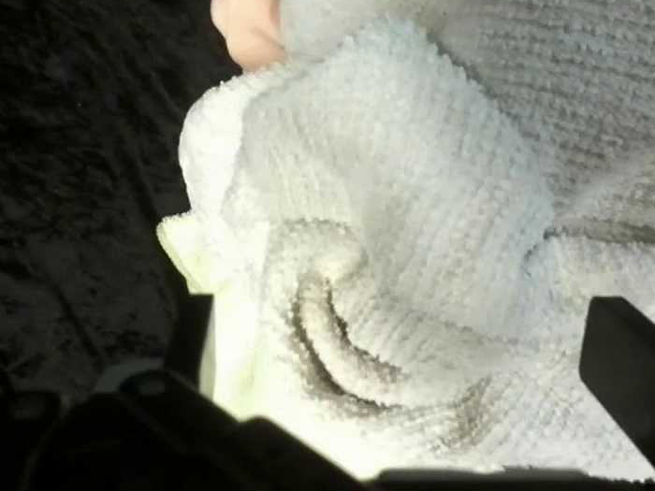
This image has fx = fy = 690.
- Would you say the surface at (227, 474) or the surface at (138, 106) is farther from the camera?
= surface at (138, 106)
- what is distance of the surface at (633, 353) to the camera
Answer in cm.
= 14.4
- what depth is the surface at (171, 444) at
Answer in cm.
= 9.9
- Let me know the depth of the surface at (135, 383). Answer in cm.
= 11.3
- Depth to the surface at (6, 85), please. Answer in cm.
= 36.2
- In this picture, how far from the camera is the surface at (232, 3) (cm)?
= 29.0
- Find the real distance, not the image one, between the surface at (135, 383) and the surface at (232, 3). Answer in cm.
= 21.8
